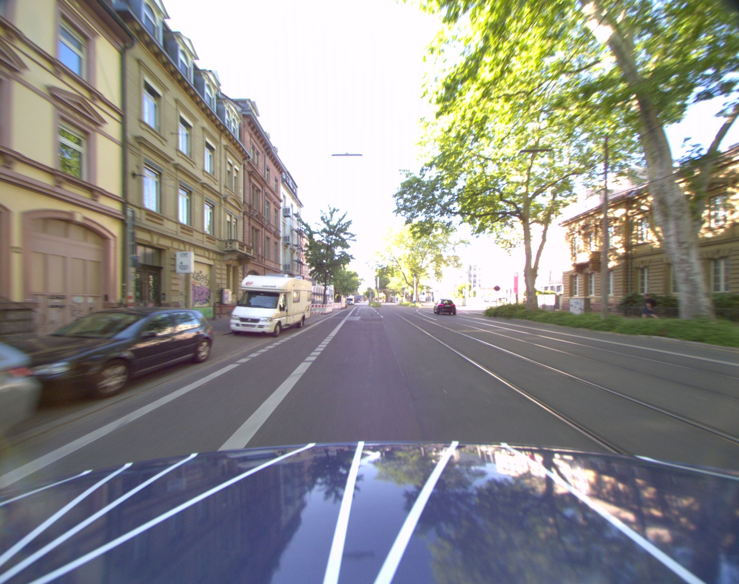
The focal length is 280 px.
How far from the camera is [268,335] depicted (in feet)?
37.4

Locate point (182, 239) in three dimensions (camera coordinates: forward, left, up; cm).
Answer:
(1451, 992, 273)

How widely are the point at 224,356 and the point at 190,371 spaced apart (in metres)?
1.78

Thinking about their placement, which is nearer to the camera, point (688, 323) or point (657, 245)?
point (688, 323)

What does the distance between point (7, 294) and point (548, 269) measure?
85319mm

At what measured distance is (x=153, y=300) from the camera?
13.5 meters

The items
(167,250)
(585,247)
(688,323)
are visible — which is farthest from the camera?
(585,247)

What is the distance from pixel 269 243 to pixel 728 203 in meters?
34.5

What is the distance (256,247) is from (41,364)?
22578mm

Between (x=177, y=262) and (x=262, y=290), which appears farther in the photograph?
(x=177, y=262)

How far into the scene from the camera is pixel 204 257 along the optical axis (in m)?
16.7

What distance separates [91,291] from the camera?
33.8 ft

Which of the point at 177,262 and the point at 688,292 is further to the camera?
the point at 177,262

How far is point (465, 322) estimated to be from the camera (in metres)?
18.4

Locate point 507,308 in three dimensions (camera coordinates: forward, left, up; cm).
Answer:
(2326, -1135, -138)

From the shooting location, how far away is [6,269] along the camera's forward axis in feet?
24.9

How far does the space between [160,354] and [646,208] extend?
33240 mm

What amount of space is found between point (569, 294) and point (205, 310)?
117 ft

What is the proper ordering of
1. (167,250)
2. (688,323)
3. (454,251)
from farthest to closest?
(454,251), (167,250), (688,323)

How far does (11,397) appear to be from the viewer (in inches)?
112

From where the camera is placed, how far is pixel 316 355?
8.45m

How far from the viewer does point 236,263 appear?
20695 millimetres

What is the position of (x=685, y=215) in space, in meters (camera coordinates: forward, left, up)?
(10.33, -11.20, 2.68)
